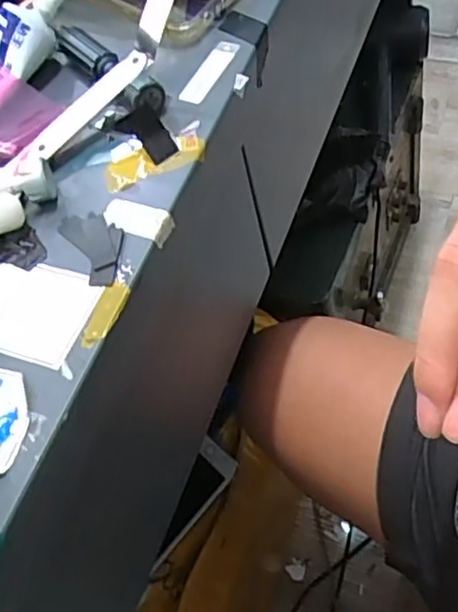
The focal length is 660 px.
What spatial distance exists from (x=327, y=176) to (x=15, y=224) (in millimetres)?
490

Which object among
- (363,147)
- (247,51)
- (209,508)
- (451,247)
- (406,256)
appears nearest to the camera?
(451,247)

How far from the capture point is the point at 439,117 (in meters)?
1.275

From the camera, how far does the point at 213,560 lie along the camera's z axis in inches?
25.14

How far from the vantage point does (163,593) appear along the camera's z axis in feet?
2.035

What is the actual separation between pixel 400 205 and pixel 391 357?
1.761 feet

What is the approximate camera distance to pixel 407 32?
837 millimetres

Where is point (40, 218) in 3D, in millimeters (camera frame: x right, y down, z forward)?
(-81, -38, 292)

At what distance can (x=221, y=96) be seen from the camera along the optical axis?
0.314 m

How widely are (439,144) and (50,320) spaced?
3.711 feet

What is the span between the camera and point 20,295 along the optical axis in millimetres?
273

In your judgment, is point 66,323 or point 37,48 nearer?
point 66,323

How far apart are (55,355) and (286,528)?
72.2 cm

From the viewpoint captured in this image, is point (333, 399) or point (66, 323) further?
point (333, 399)

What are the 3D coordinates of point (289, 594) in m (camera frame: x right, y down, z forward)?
(0.080, 0.374, 0.872)

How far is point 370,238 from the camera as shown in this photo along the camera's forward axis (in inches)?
34.55

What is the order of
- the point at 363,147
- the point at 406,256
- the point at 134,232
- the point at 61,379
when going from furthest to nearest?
1. the point at 406,256
2. the point at 363,147
3. the point at 134,232
4. the point at 61,379

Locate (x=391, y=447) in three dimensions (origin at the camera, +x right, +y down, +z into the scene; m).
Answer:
(0.108, 0.093, 0.432)

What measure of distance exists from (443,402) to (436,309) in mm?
32

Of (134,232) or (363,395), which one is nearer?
(134,232)

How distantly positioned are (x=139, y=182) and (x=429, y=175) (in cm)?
100.7

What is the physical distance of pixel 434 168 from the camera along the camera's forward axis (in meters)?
1.199

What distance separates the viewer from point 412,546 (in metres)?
0.432
